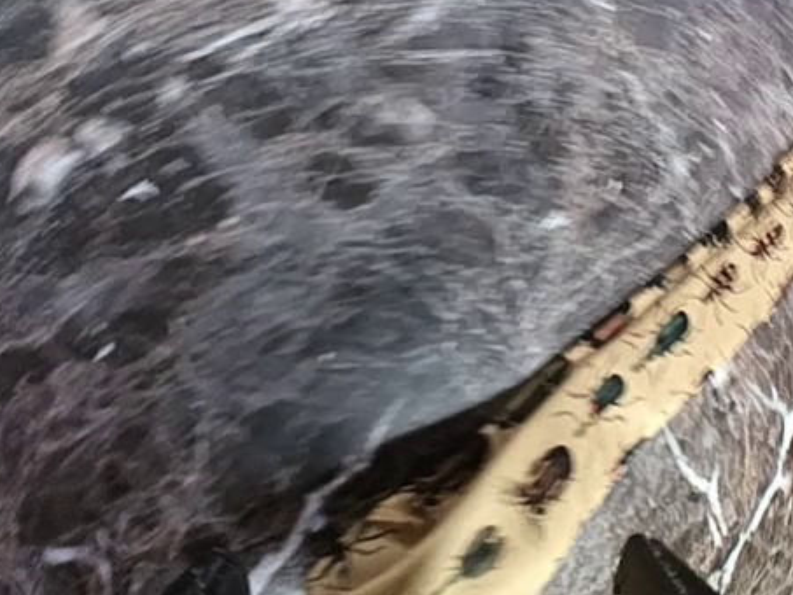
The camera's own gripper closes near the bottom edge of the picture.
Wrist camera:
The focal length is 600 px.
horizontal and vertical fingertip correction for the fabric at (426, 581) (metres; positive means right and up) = 0.00, -0.02
